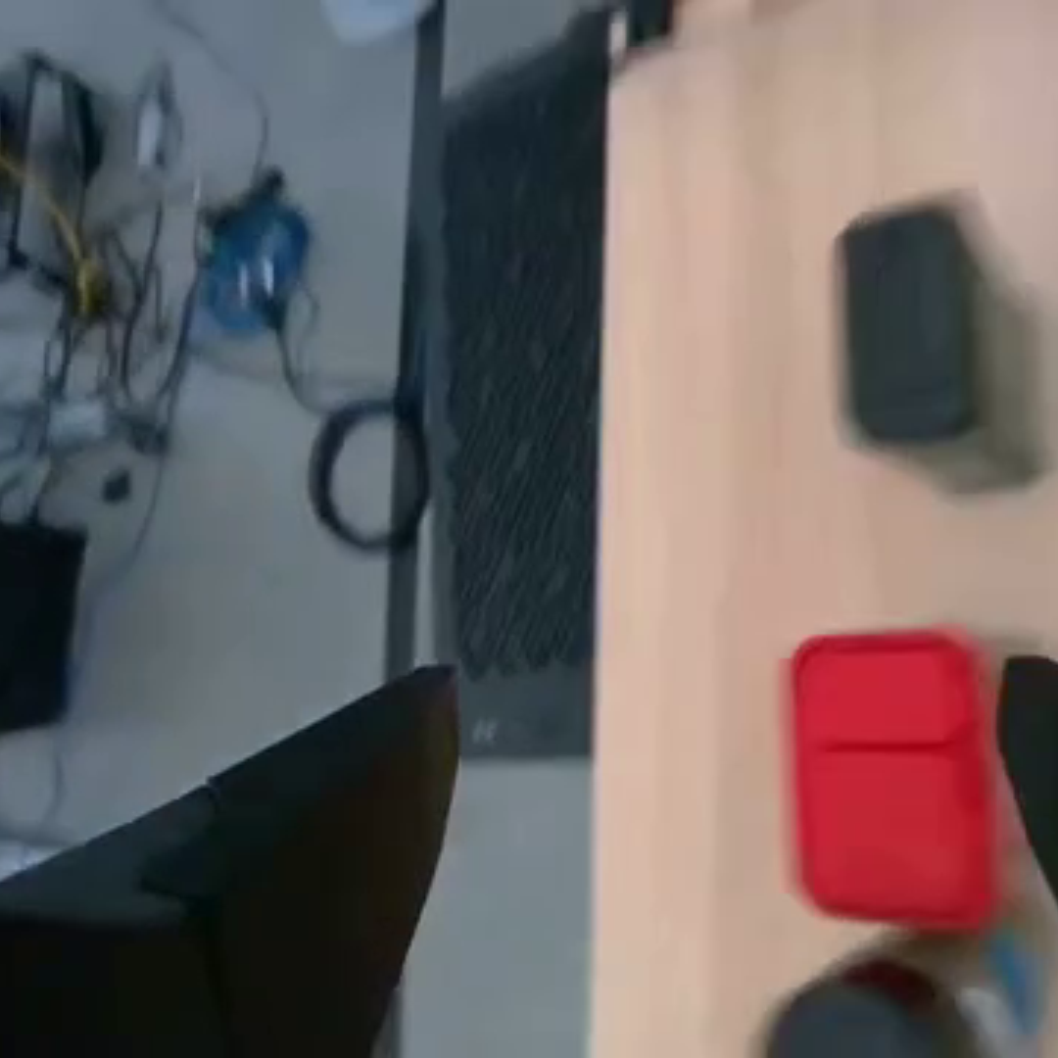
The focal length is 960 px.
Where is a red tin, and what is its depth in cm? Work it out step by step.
Position in the image: (891, 771)
Edges: (891, 630), (901, 924)
Apparent size = √((901 − 891)² + (924 − 630)²) = 294 px
Real size ≈ 6.5 cm
Depth = focal length × real size ÷ apparent size = 960 × 6.5 ÷ 294 = 21.2 cm
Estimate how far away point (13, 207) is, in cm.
223.8
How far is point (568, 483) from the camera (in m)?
0.73
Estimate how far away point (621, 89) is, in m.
0.39
